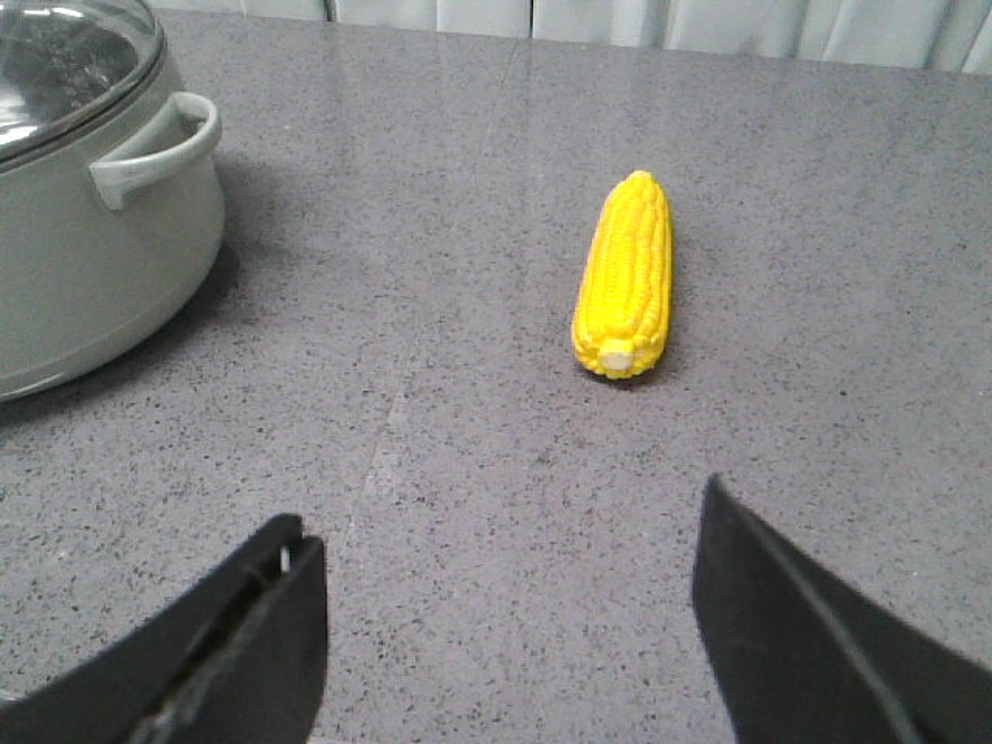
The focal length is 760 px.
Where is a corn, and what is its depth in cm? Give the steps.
Pixel: (625, 293)
Edges: (587, 266), (670, 283)
Span in pixels = sqrt((670 - 587)**2 + (283 - 266)**2) = 85 px
True span ~ 4.7 cm
Distance = focal length * true span / span in pixels = 760 * 4.7 / 85 = 42.0 cm
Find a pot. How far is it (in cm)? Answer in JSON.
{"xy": [112, 200], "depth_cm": 35.5}
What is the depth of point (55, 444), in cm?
38.5
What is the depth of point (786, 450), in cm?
38.6
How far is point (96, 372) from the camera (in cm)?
41.9
